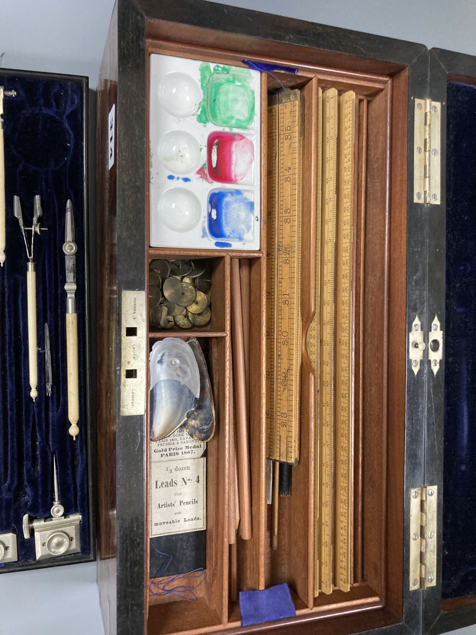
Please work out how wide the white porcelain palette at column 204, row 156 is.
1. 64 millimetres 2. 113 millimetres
1
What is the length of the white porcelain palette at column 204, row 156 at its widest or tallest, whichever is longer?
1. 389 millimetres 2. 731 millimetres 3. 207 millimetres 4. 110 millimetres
4
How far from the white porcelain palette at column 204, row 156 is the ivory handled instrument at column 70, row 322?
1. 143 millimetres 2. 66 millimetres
1
